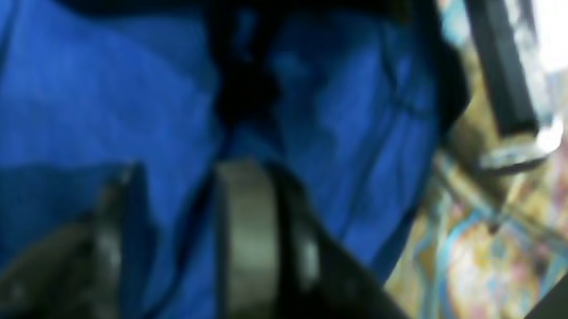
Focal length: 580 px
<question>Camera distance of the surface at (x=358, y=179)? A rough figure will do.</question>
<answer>About 230 millimetres</answer>
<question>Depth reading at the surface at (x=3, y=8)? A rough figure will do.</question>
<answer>About 171 millimetres</answer>
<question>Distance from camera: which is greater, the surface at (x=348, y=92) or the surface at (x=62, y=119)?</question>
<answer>The surface at (x=348, y=92)</answer>
